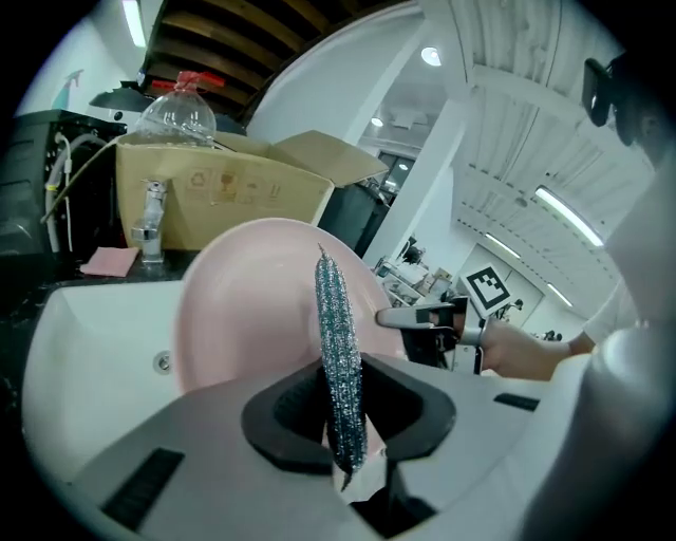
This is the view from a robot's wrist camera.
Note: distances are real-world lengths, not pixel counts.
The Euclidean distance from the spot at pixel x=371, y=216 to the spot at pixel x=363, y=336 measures 142cm.
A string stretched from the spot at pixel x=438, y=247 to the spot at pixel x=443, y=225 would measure 80cm.
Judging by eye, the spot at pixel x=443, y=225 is 416cm from the camera.
